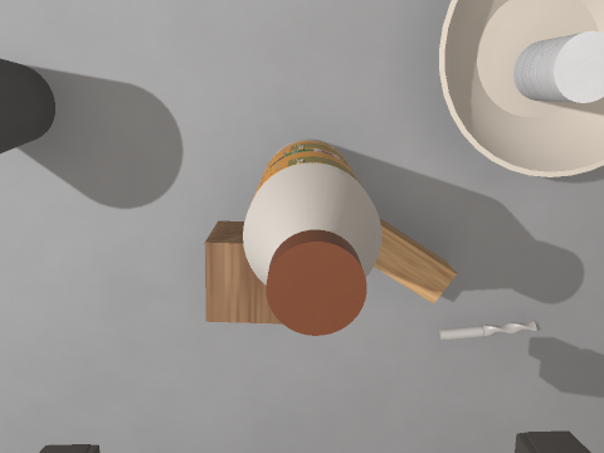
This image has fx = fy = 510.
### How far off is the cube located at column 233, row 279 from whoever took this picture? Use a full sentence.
From the viewpoint of this photo, the cube located at column 233, row 279 is 11.4in away.

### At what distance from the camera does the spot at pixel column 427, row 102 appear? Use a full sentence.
The distance from the camera to the spot at pixel column 427, row 102 is 12.3in.

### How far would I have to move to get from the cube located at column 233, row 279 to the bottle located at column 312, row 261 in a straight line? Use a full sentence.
The vector from the cube located at column 233, row 279 to the bottle located at column 312, row 261 has a length of 5.8in.

